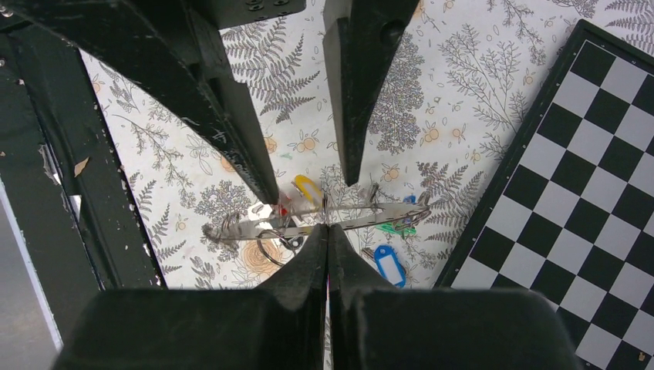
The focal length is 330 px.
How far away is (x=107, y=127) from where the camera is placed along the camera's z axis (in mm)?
355

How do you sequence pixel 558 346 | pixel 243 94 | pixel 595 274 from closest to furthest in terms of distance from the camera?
pixel 558 346 → pixel 243 94 → pixel 595 274

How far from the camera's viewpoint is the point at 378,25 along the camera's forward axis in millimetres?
89

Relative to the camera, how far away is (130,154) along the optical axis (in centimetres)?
35.4

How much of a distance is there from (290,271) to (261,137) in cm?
7.5

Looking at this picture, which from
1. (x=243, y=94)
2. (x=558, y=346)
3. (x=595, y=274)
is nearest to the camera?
(x=558, y=346)

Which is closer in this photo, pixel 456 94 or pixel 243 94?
pixel 243 94

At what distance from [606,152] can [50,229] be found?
1.912 feet

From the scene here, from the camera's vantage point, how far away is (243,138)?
12.3 centimetres

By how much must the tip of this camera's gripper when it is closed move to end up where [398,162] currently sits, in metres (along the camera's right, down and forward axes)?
(0.073, -0.046, 0.205)

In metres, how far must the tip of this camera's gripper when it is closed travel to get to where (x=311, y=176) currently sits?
0.209

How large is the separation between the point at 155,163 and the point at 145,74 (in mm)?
299

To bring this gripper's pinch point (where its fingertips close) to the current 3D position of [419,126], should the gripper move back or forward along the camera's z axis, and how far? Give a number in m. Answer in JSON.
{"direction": "forward", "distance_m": 0.205}

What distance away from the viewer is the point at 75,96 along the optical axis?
352 mm

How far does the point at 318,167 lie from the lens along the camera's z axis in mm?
354

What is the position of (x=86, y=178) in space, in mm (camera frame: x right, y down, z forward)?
(-260, -11, 353)

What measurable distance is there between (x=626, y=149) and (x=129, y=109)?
0.516 meters

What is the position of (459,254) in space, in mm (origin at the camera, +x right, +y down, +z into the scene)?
(130, 67, 336)

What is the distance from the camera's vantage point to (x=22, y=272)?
0.352 metres

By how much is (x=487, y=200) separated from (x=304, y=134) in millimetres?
199

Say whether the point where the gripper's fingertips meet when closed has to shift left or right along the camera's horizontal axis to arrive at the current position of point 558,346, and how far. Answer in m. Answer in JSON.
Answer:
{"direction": "right", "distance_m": 0.022}

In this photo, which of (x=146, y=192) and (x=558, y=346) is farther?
(x=146, y=192)

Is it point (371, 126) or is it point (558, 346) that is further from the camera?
point (371, 126)

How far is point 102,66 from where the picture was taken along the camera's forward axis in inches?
13.88

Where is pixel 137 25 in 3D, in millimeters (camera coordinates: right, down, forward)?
(-42, -36, 73)

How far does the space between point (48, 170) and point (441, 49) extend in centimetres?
43.6

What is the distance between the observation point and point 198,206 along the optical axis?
355 mm
